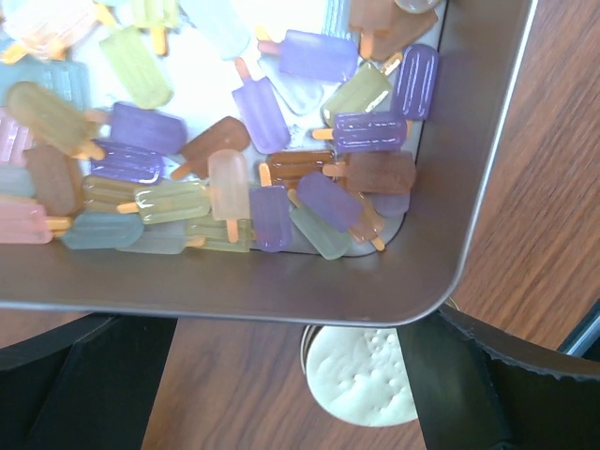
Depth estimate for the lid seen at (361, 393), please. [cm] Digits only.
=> 17.0
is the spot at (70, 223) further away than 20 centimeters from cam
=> No.
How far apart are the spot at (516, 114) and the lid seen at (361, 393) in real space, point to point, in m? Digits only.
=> 0.140
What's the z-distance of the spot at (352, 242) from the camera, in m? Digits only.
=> 0.155
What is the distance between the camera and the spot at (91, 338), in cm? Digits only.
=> 8.6
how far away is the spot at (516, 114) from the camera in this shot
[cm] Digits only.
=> 15.1
